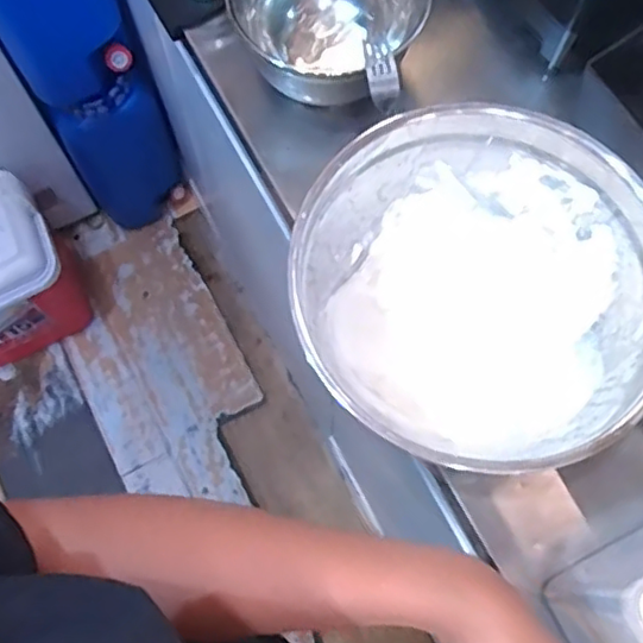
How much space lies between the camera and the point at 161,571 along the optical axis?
34.1 centimetres

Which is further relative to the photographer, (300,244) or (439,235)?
(439,235)

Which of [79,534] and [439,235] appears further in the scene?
[439,235]

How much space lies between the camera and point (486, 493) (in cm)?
57.0

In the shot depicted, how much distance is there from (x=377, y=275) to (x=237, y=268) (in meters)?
0.877

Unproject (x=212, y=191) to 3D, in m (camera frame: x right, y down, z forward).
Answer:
(-0.222, -0.263, 1.439)

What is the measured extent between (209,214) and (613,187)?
3.527ft

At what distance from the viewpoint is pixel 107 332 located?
139.1 centimetres

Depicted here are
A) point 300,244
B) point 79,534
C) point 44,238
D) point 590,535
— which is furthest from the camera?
point 44,238

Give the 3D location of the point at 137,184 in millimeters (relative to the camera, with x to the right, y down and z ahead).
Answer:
(-367, -273, 1413)

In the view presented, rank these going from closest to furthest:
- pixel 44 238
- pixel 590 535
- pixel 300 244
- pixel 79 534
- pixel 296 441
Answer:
pixel 79 534 < pixel 300 244 < pixel 590 535 < pixel 44 238 < pixel 296 441

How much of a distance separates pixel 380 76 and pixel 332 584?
1.295ft

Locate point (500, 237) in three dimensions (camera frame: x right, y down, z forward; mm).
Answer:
(147, -69, 586)

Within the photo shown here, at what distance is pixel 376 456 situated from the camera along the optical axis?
1.274m

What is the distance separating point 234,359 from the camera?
138.7 centimetres

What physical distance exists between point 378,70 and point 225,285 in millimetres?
889

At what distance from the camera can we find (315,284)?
0.525 metres

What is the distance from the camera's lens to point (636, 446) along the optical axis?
0.579m

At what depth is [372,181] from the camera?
541mm

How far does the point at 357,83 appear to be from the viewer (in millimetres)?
611

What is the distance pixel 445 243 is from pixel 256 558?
12.88 inches

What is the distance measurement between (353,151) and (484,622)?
306 millimetres

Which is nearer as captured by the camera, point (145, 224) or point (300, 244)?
point (300, 244)
